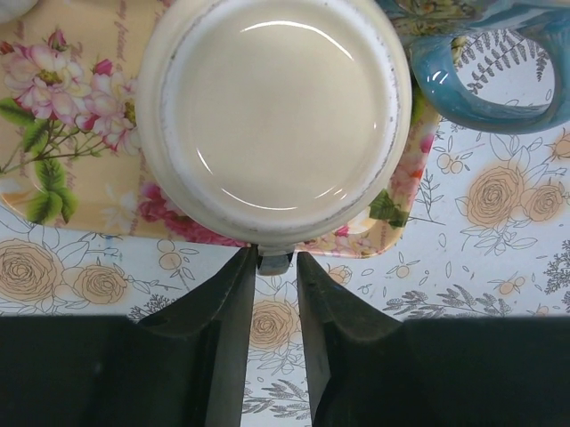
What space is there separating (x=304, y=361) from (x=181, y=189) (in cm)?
19.1

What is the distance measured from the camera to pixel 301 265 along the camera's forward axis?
0.124 m

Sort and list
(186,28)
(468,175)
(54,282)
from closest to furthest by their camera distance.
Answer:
(186,28)
(54,282)
(468,175)

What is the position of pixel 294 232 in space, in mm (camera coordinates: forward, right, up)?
(112, 5, -5)

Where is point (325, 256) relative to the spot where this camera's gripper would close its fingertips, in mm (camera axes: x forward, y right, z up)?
(73, 32, -7)

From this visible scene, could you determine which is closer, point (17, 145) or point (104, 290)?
point (17, 145)

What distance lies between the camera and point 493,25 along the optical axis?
9.8 cm

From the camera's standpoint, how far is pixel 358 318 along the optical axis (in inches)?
3.00

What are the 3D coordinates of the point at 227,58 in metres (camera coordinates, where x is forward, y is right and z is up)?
(0.094, -0.014, 0.043)

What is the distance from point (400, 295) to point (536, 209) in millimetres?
110

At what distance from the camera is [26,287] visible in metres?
0.197

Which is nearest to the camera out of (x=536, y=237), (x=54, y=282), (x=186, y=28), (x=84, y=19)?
(x=186, y=28)

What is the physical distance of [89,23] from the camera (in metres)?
0.156

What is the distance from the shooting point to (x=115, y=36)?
0.159 metres

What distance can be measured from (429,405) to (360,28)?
92 millimetres

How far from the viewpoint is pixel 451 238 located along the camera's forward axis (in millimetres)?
234

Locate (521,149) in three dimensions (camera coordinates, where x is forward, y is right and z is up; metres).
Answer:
(0.219, 0.154, 0.043)

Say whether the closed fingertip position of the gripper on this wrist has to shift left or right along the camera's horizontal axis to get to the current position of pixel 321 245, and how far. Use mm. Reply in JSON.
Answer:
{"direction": "right", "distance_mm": 27}

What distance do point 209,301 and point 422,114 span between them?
0.525 feet

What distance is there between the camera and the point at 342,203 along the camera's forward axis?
11.1 cm

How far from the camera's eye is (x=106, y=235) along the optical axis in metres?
0.195

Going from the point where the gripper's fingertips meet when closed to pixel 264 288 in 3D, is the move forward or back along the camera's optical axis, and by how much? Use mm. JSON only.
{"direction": "forward", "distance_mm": 74}

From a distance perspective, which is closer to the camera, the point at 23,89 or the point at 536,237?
the point at 23,89

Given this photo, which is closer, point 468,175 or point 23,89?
point 23,89

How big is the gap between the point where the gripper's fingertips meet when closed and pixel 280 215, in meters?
0.044

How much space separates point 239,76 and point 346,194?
0.157 ft

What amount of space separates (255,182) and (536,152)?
8.32 inches
